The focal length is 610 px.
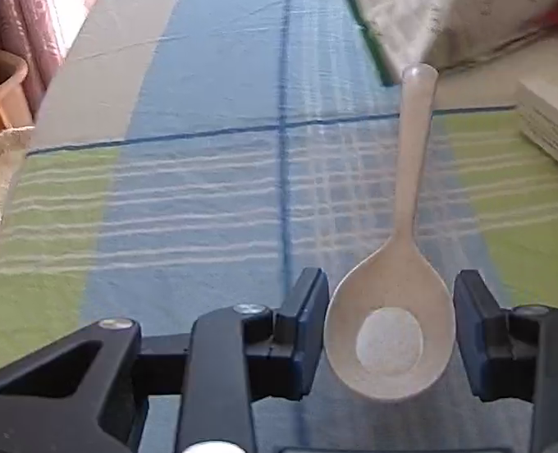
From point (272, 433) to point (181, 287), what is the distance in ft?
0.218

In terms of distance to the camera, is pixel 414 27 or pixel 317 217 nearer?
pixel 317 217

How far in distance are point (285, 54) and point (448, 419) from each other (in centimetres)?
21.7

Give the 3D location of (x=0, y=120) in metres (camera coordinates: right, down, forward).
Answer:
(-0.621, -0.208, 1.237)

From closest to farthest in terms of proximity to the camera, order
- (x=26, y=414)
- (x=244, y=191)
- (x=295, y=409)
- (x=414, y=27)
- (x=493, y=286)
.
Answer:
(x=26, y=414) < (x=295, y=409) < (x=493, y=286) < (x=244, y=191) < (x=414, y=27)

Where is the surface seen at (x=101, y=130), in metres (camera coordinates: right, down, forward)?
(-0.088, -0.044, 0.289)

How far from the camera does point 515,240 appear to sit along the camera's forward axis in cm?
21.0

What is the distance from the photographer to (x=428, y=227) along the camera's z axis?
0.221m

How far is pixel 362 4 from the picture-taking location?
0.935 feet

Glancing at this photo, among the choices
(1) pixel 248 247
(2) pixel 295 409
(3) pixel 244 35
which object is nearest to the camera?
(2) pixel 295 409

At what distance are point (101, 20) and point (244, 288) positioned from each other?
0.803ft

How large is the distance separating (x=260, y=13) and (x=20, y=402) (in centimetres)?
31.9

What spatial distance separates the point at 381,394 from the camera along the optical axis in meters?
0.144

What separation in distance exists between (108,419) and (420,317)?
9.5 cm

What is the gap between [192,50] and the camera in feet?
1.090

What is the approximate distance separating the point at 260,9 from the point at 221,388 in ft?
1.042

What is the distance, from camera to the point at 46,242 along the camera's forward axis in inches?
9.43

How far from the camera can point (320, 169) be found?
0.252 m

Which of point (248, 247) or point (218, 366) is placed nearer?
point (218, 366)

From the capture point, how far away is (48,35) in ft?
4.796

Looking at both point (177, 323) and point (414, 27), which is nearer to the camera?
point (177, 323)

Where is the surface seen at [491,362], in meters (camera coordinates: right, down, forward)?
(0.035, 0.024, 0.099)

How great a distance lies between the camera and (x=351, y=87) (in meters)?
0.289
